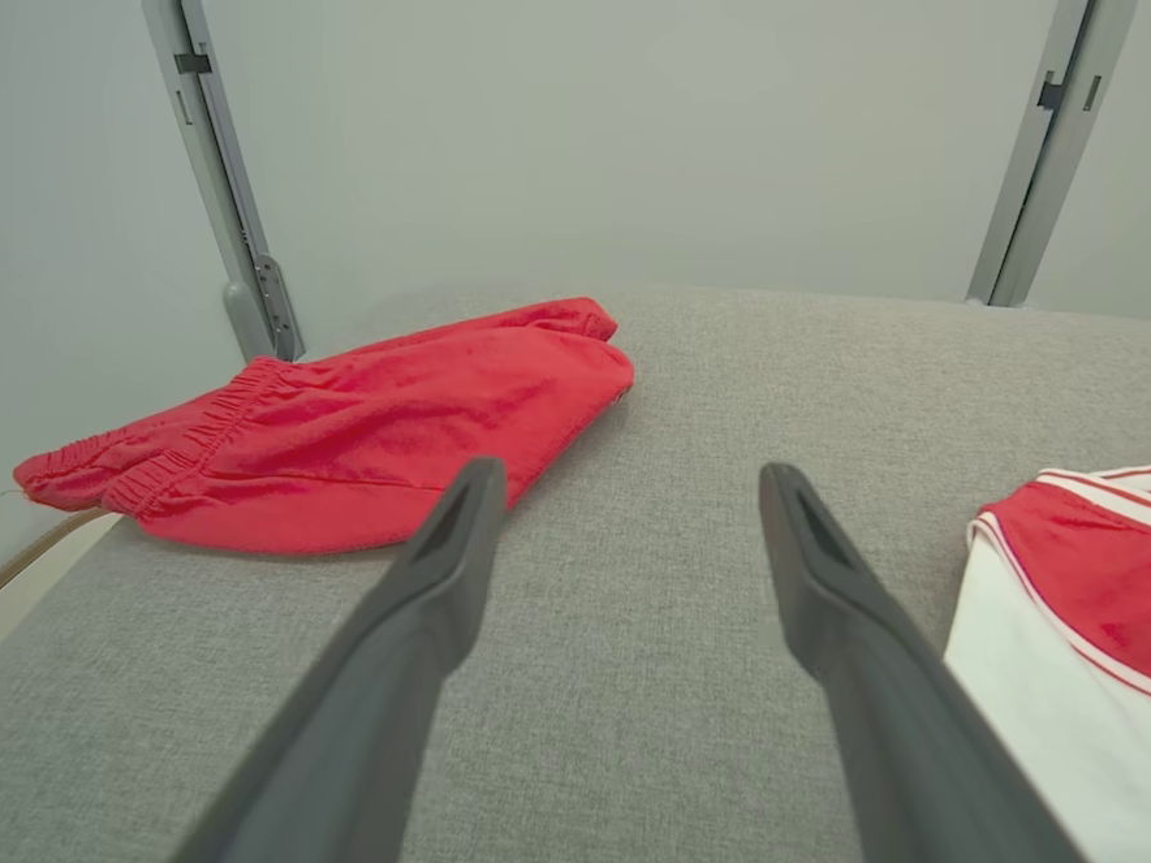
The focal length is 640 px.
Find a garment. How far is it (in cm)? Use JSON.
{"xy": [302, 464], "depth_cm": 27.6}
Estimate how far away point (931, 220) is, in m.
0.767
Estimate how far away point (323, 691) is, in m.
0.066
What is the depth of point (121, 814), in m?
0.182
